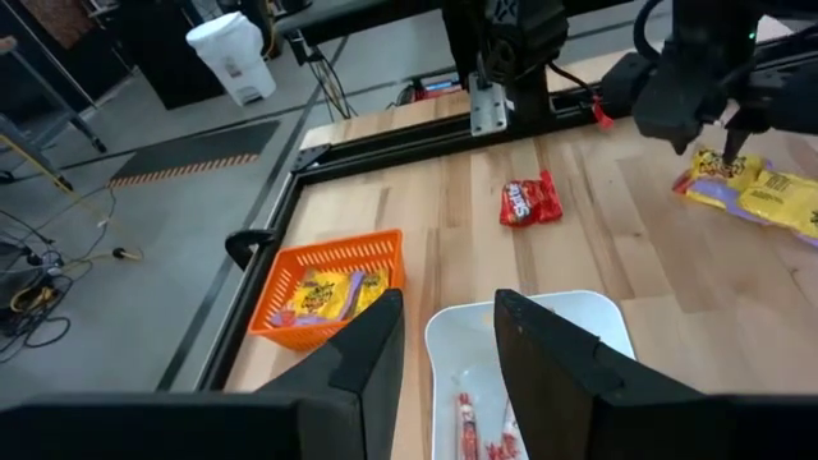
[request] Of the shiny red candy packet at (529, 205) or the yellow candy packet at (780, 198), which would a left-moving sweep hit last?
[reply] the shiny red candy packet
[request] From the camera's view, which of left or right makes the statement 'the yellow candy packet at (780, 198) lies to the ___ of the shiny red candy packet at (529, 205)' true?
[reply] right
